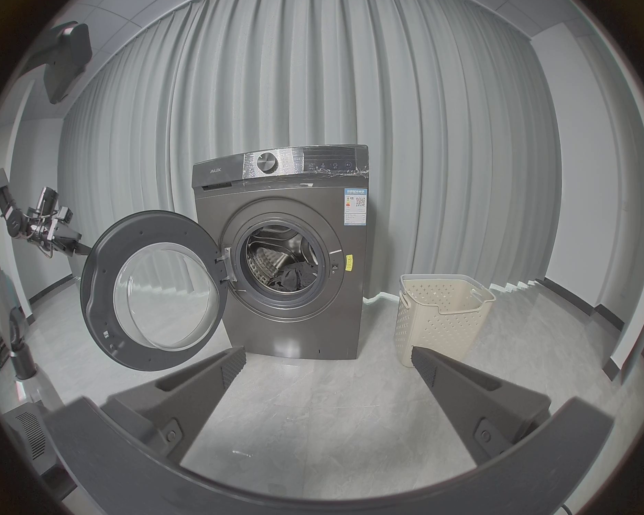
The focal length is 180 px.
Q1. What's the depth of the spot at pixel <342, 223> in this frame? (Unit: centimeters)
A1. Around 53.2 centimeters.

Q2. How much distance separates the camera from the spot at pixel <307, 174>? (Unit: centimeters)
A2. Around 48.6 centimeters.

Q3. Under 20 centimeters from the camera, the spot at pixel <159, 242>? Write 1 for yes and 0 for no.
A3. 0

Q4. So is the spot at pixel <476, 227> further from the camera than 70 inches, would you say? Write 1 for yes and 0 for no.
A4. 0

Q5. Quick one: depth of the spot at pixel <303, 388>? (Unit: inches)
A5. Around 24.0 inches.

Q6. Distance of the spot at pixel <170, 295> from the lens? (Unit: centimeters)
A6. Around 124.1 centimeters.

